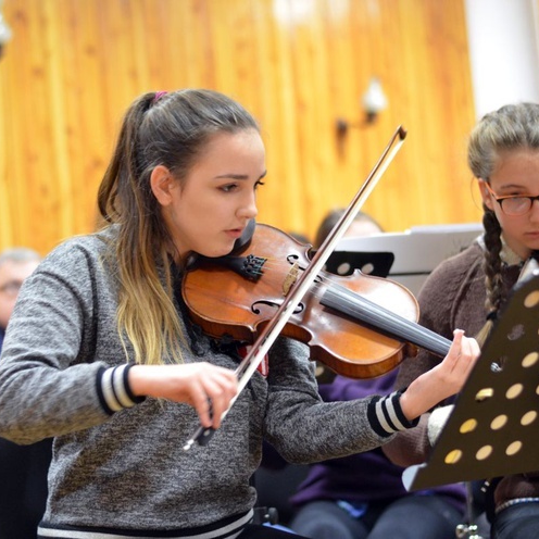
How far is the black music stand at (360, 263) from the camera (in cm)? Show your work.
Edge pixels: (326, 263), (393, 264)
Real size ≈ 10.5 cm
Apparent size = sqrt((393 - 326)^2 + (264 - 263)^2) = 67 px
Focal length ≈ 1730 px
Distance = focal length * real size / apparent size = 1730 * 10.5 / 67 = 271.1 cm
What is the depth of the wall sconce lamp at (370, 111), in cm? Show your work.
Edge pixels: (383, 87), (338, 140)
Real size ≈ 25.9 cm
Apparent size = sqrt((383 - 338)^2 + (140 - 87)^2) = 70 px
Distance = focal length * real size / apparent size = 1730 * 25.9 / 70 = 640.1 cm
